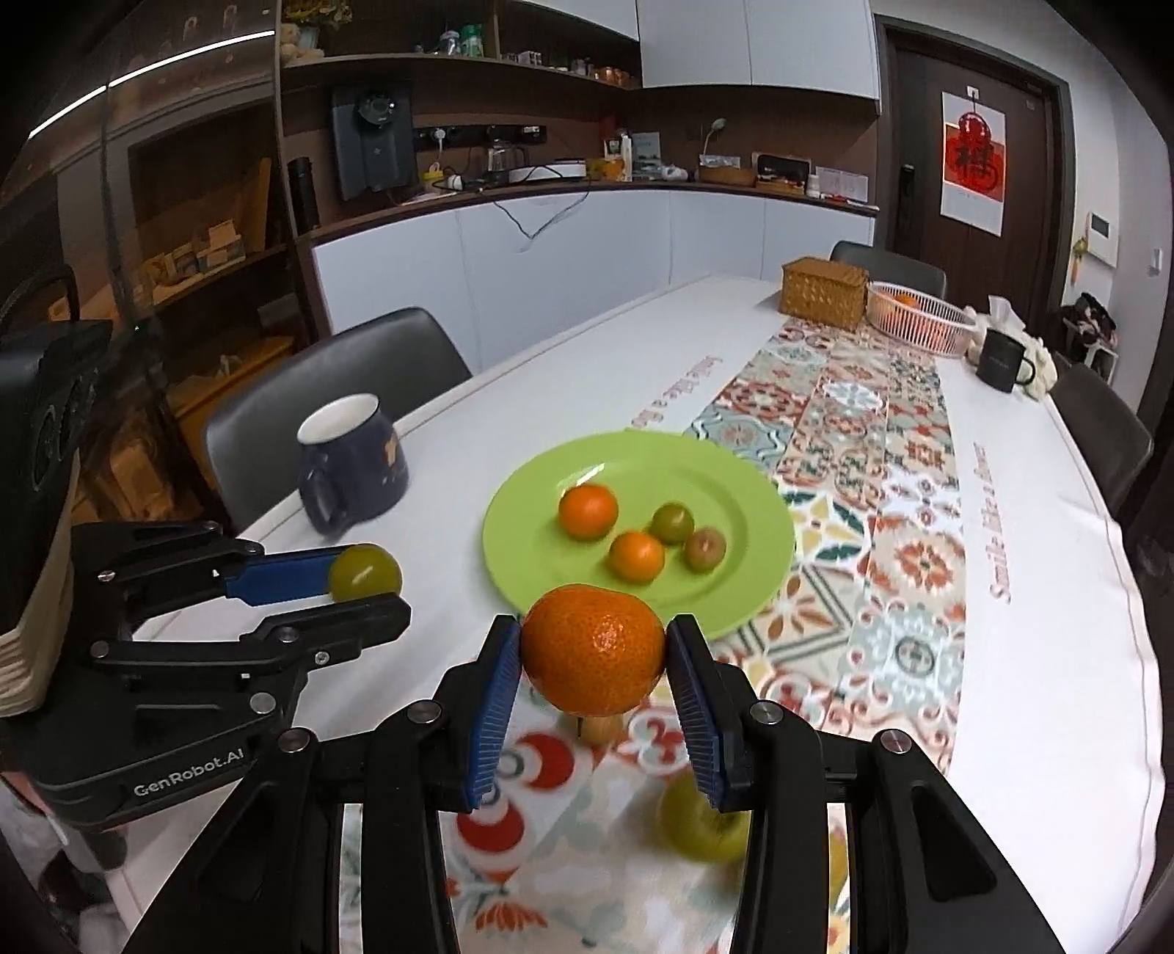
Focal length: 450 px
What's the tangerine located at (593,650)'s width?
about 3.6 cm
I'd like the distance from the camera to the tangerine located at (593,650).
about 10.4 cm
